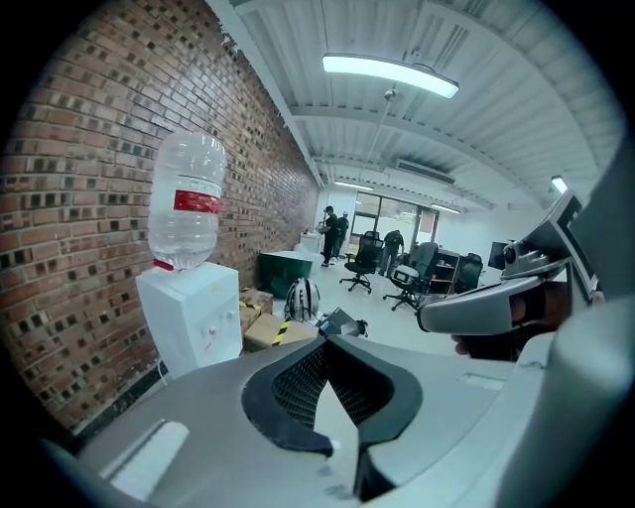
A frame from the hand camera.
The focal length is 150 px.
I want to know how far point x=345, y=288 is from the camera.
Depth: 268 centimetres.
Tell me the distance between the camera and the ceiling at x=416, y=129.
Approximately 156 centimetres.
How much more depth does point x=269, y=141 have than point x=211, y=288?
That's about 101 centimetres.
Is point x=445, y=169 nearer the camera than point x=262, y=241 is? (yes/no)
no
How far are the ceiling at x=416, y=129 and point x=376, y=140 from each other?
Around 81 centimetres, point to point.
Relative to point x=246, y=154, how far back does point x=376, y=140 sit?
Looks like 108 centimetres.
